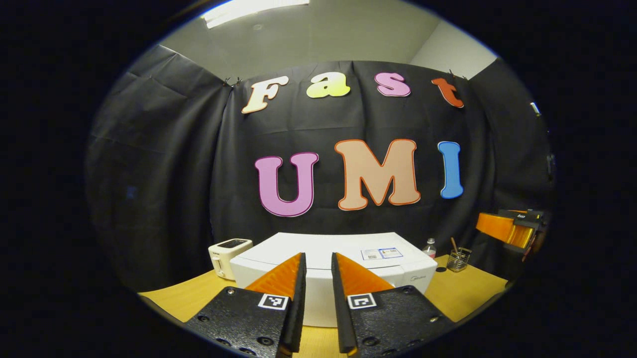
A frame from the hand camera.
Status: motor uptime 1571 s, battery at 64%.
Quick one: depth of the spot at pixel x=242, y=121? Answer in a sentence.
The spot at pixel x=242, y=121 appears at a camera distance of 771 mm.
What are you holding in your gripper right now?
Nothing, it's empty.
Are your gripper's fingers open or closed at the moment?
Open
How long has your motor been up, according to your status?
My motor has been up for 1571 seconds.
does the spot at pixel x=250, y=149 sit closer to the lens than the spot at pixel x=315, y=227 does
no
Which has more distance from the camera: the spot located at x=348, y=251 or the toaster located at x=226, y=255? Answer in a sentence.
In terms of distance to the camera, between the toaster located at x=226, y=255 and the spot located at x=348, y=251 the larger belongs to the toaster.
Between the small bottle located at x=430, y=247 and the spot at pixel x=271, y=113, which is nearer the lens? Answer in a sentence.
Of the small bottle located at x=430, y=247 and the spot at pixel x=271, y=113, the one nearer the lens is the small bottle located at x=430, y=247.
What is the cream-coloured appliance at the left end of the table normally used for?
It's normally used for toasting slices of bread.
